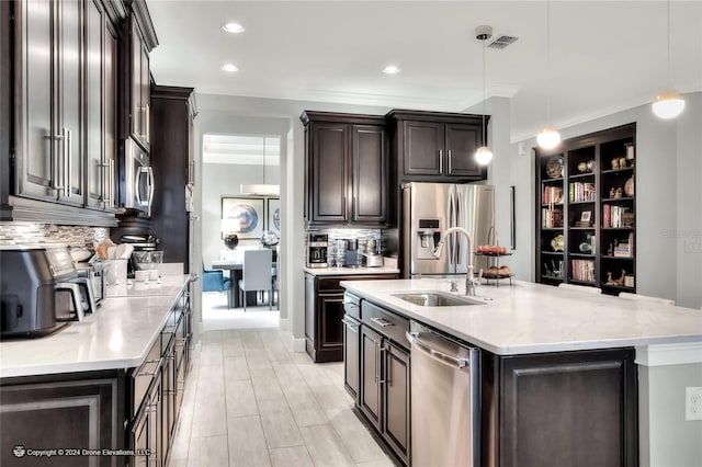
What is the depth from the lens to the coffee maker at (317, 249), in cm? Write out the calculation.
Opposite edges: (317, 232), (316, 265)
True size across the line of sight ≈ 36.2 cm
Apparent size = √((317 - 316)² + (265 - 232)²) = 33 px
Focal length ≈ 480 px
Depth = focal length × true size / apparent size = 480 × 36.2 / 33 = 526.5 cm
